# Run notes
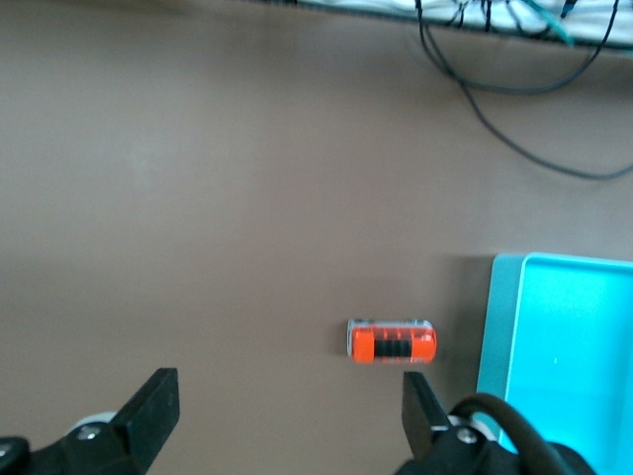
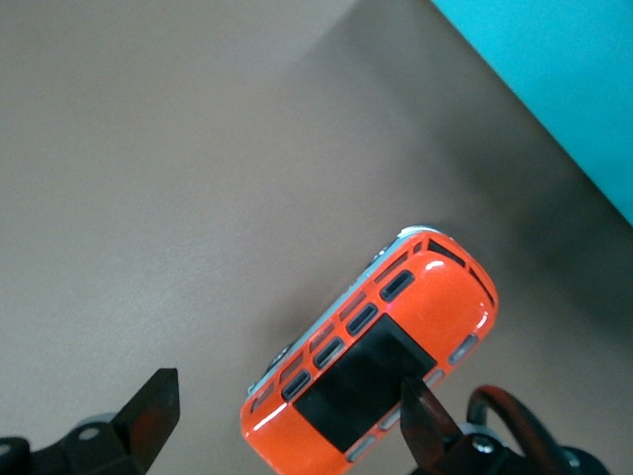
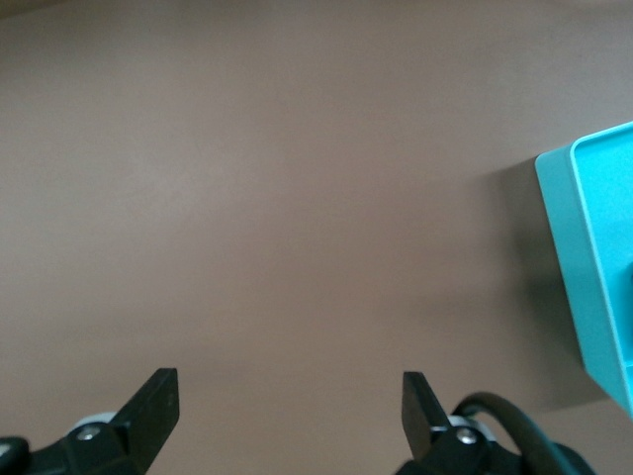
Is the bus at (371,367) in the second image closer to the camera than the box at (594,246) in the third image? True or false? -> True.
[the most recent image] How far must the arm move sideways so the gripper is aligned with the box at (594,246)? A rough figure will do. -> Right by 30 centimetres.
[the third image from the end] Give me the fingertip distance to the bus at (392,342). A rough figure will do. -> 38 centimetres.
